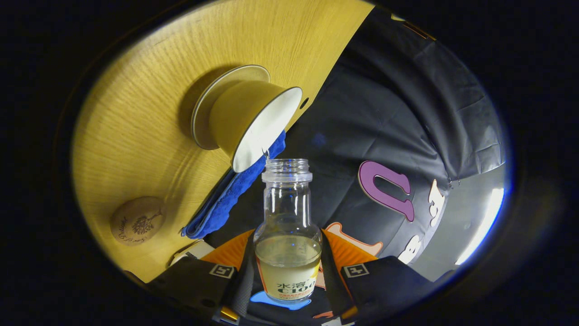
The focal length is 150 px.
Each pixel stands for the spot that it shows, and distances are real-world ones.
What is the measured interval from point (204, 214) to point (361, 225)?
0.531 metres

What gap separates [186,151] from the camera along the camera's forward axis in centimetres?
13.2

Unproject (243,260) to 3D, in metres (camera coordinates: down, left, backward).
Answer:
(0.076, 0.033, -0.079)

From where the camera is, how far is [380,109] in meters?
0.483

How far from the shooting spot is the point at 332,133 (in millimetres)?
557

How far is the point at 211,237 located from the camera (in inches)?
16.79

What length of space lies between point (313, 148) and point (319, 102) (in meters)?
0.230

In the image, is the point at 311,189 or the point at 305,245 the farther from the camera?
the point at 311,189

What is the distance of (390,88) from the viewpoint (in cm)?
44.4

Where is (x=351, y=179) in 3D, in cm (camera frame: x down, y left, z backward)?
(5.8, -24.2, -52.7)

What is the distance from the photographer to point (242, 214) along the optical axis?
47.0cm

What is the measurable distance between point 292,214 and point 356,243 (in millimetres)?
517

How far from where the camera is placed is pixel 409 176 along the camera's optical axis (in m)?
0.499

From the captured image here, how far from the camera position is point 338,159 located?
1.800ft

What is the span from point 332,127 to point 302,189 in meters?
0.515
